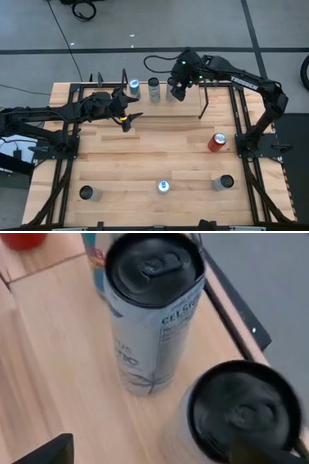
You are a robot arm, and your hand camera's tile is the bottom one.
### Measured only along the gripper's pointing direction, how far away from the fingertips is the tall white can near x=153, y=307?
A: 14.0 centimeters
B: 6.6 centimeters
B

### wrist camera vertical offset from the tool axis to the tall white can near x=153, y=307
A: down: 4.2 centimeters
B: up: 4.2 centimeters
B

